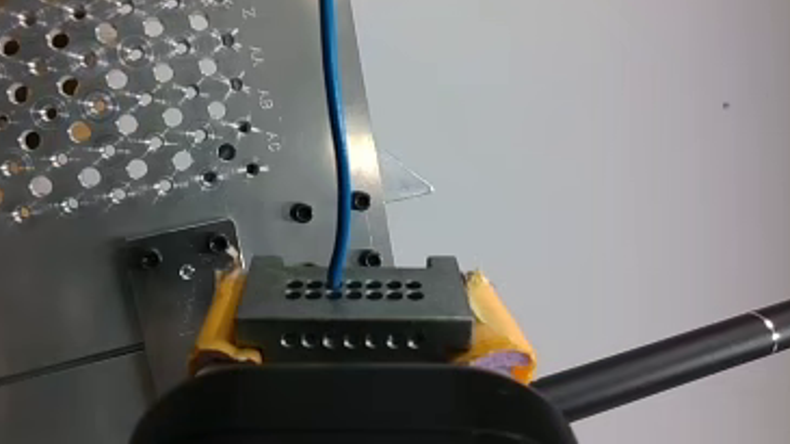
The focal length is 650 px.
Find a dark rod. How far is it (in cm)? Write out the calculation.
Location: (682, 351)
Edges: (666, 338), (680, 383)
Size in pixels = √((680 - 666)² + (383 - 338)²) = 47 px
Physical size ≈ 2.9 cm
Distance from the camera = focal length · physical size / size in pixels = 650 · 2.9 / 47 = 40.1 cm
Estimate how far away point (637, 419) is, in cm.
41.2
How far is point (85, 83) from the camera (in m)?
0.28
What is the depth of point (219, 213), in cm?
30.4
